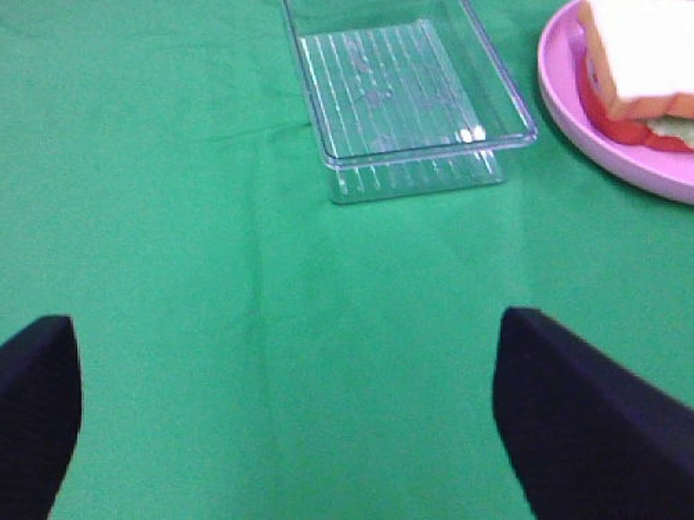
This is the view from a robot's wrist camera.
> Report the distance the sandwich at <654, 72> lies ahead of the fingertips along the gripper's heading. [metres] Digits only.
0.334
> what's the side-to-side gap from the fingers to the sandwich at <654, 72>
[metres] Digits only. Positive means right.
0.243
